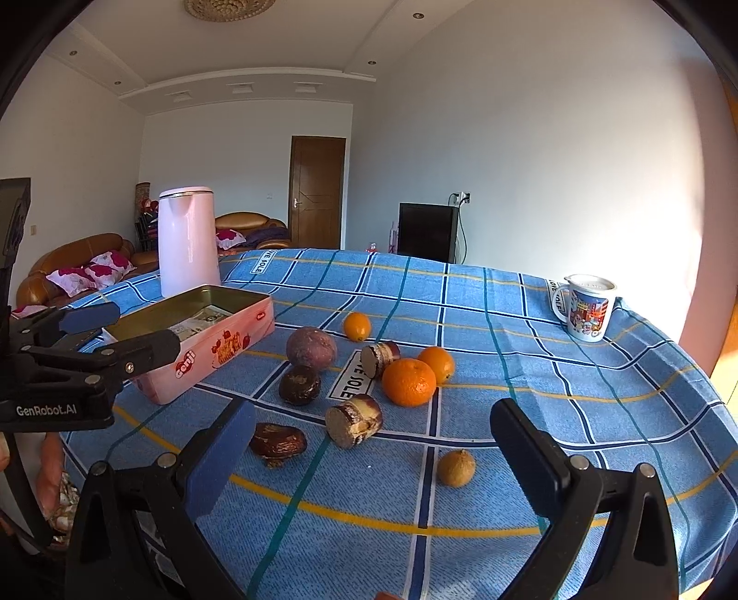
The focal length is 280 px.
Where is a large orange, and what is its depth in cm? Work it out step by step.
Position in the image: (408, 380)
Endpoints: (382, 382), (436, 382)
Span in pixels = 436 − 382 = 54 px
Real span ≈ 4.6 cm
Depth = focal length × real span / span in pixels = 280 × 4.6 / 54 = 23.9 cm
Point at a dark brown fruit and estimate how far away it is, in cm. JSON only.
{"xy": [300, 382], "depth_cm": 22.9}
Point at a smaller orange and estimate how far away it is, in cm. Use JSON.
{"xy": [434, 357], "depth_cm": 26.9}
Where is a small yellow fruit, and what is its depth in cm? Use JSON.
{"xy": [457, 467], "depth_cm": 15.5}
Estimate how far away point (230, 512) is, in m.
0.124
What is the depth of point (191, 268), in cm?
46.1
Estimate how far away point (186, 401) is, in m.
0.213
